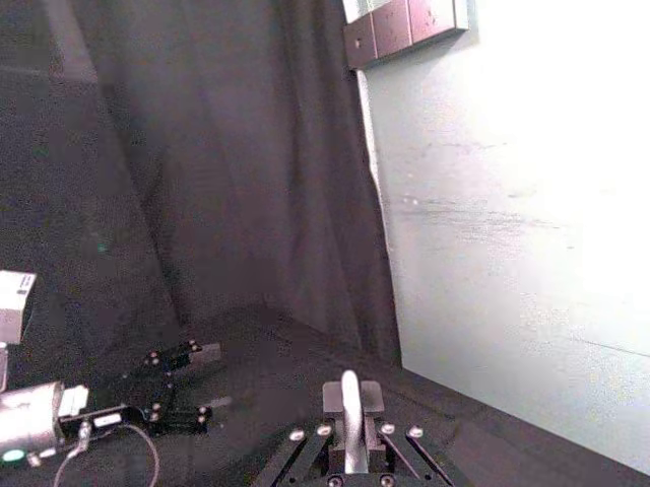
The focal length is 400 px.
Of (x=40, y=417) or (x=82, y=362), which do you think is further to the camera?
(x=82, y=362)

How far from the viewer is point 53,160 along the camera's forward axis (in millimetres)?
645

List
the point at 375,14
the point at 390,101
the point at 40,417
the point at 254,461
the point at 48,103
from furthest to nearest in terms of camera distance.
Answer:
1. the point at 390,101
2. the point at 375,14
3. the point at 48,103
4. the point at 254,461
5. the point at 40,417

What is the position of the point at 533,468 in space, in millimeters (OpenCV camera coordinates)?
(203, 218, 384)

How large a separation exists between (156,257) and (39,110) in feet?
0.987

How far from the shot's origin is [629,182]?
539 millimetres

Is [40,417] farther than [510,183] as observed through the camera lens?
No

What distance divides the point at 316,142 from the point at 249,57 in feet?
0.679

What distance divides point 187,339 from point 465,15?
28.79 inches

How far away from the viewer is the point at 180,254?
2.544 ft

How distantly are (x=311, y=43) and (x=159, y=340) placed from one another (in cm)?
64.8

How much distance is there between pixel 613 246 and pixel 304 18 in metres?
0.665

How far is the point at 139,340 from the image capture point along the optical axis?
0.766 m

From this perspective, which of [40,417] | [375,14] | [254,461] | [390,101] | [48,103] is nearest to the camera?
[40,417]

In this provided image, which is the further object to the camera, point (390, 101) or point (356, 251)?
point (356, 251)

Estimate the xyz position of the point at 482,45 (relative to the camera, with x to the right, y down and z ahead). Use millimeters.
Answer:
(250, -315, 627)

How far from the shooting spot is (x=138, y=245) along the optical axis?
733mm

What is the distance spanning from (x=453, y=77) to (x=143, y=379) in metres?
0.647

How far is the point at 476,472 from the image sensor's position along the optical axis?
0.395 metres

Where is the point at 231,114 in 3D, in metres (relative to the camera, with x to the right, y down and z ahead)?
(-0.180, -0.251, 0.769)

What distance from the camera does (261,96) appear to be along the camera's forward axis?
78.3 cm

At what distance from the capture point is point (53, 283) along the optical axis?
0.674 m

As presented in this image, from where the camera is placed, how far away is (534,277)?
2.257ft
